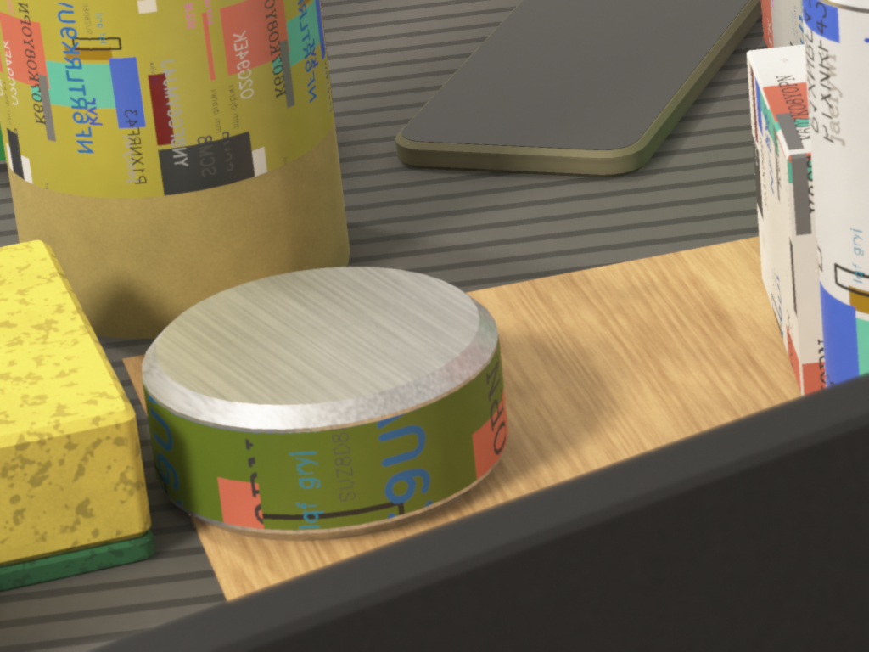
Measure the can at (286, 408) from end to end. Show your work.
True span ~ 8.4 cm
Endpoints: (148, 426), (502, 381)
Span in pixels = sqrt((502 - 148)**2 + (426 - 381)**2) = 357 px
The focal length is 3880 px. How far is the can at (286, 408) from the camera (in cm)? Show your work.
Distance from the camera = focal length * true span / span in pixels = 3880 * 8.4 / 357 = 91.3 cm
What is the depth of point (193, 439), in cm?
89.5
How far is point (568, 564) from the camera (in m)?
0.46
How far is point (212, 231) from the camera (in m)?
1.00
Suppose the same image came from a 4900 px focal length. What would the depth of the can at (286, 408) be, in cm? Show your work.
Distance from the camera = focal length * true span / span in pixels = 4900 * 8.4 / 357 = 115.3 cm
